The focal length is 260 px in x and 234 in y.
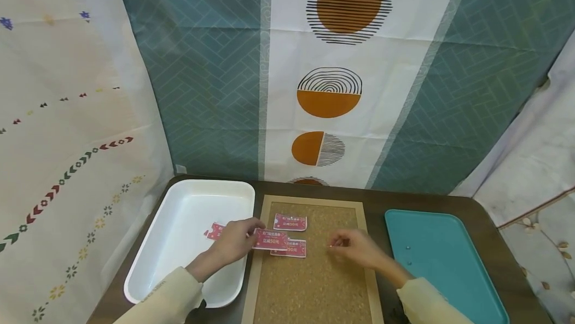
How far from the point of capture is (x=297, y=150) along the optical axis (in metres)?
0.75

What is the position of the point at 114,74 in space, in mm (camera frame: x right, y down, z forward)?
(-352, -196, 508)

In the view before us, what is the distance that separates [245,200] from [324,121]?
1.062ft

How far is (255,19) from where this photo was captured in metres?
0.49

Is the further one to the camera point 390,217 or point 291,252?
point 390,217

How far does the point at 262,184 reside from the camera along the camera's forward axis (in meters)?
0.90

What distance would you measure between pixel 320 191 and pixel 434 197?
359 millimetres

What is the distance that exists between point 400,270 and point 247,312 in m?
0.34

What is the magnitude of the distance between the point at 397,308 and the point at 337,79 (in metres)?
0.53

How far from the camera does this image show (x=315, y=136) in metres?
0.71

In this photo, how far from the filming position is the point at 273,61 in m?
0.55

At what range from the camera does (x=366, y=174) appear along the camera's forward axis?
0.80 m

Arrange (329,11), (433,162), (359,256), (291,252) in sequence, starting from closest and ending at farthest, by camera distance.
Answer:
(329,11), (359,256), (291,252), (433,162)

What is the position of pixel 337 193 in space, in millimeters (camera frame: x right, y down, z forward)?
(162, 113, 858)

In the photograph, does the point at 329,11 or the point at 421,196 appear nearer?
the point at 329,11

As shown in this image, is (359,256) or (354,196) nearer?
(359,256)

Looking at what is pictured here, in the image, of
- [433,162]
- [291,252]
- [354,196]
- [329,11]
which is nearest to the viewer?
[329,11]

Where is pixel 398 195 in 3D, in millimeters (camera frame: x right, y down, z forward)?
(356, 120, 844)

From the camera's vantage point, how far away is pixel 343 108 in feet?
2.09

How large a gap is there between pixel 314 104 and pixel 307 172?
268mm

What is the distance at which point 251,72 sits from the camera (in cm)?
56.1

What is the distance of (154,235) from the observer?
64.4 cm

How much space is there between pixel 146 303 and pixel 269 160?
1.565 ft
